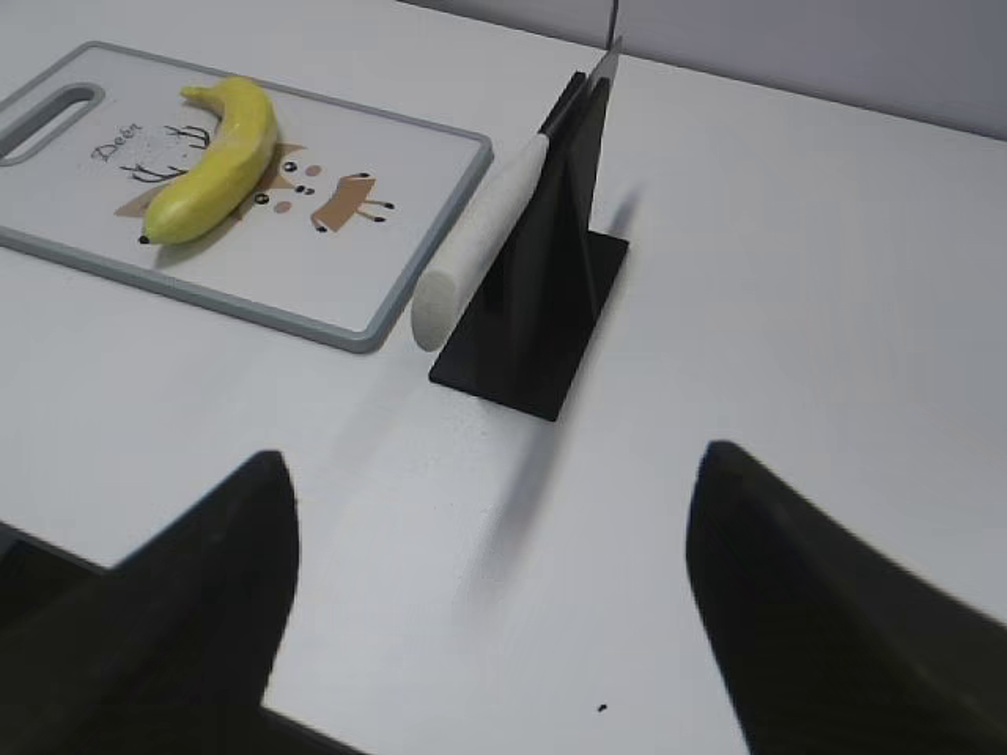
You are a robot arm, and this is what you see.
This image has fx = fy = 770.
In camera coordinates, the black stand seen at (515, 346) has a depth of 16 inches.
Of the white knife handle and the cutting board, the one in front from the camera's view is the white knife handle.
